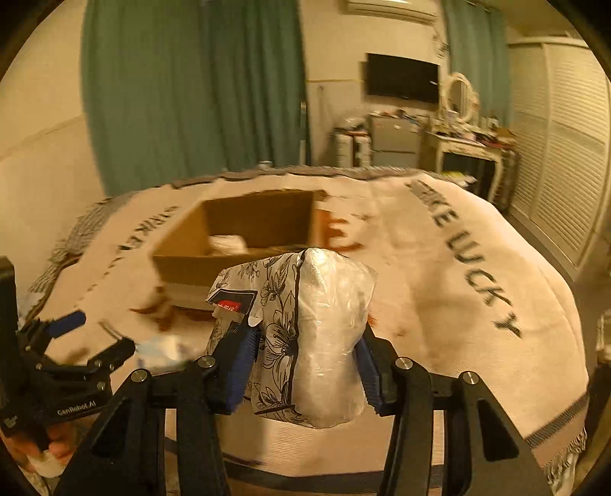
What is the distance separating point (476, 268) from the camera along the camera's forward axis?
0.262 m

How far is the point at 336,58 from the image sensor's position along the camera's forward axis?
156.1 cm

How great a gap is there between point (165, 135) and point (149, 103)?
289 mm

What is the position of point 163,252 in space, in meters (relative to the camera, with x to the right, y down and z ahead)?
(-0.195, -0.005, 0.284)

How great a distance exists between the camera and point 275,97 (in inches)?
73.60

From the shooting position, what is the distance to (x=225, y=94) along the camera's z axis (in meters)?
1.818

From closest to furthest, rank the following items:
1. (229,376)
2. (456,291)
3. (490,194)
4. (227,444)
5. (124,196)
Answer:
(229,376), (227,444), (456,291), (124,196), (490,194)

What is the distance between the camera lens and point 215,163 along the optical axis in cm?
203.5

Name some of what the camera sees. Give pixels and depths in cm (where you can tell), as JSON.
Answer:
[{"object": "wall TV", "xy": [401, 79], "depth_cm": 154.2}, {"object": "white wardrobe", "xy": [564, 152]}, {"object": "floral black-and-white tissue pack", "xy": [301, 335], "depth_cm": 8.8}]

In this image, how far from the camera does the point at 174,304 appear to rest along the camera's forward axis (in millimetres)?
302

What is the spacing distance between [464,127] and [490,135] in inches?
10.78

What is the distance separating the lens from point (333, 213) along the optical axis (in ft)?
1.704

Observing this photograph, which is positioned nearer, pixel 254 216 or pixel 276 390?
pixel 276 390

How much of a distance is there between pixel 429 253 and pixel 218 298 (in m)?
0.330

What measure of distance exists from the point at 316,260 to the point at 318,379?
0.049 metres

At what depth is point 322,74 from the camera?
167.8 cm

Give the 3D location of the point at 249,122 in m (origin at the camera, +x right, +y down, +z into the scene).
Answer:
(-0.544, -1.337, 2.038)

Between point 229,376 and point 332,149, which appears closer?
point 229,376
